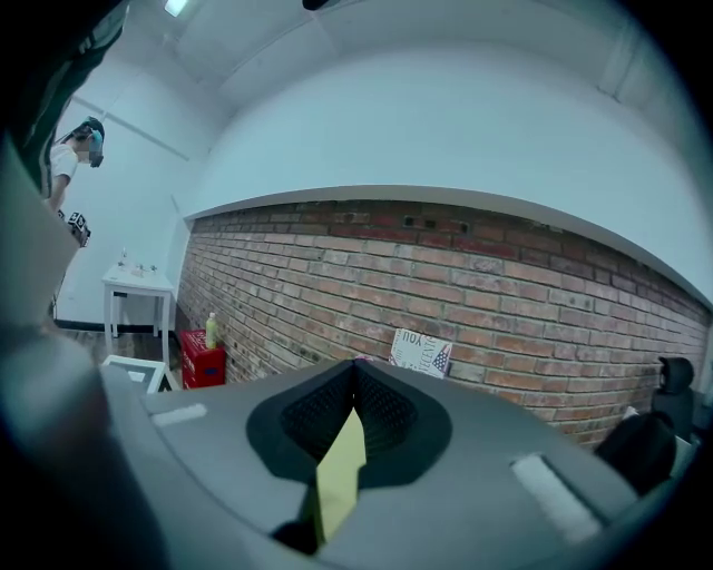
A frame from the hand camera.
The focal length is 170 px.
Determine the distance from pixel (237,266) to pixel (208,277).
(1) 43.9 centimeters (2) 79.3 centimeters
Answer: 1
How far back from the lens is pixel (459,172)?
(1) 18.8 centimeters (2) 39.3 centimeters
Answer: 2
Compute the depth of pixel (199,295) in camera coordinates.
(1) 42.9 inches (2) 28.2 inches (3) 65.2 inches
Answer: 1
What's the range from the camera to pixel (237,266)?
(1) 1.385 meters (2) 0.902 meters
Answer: 2
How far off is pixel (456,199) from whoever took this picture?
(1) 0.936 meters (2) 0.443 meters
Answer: 2
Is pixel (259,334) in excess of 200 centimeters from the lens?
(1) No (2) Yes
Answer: 1
